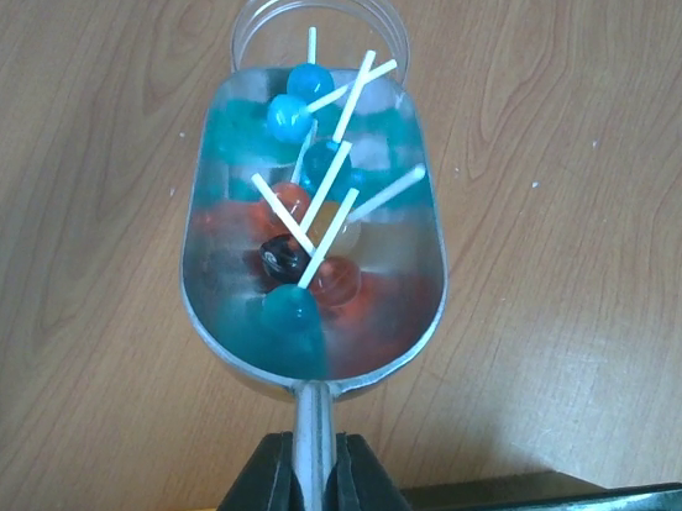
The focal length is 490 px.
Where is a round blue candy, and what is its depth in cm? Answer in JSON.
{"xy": [289, 120], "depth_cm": 13.5}
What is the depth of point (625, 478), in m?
0.260
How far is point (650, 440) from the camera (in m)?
0.264
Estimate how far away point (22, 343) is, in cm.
25.8
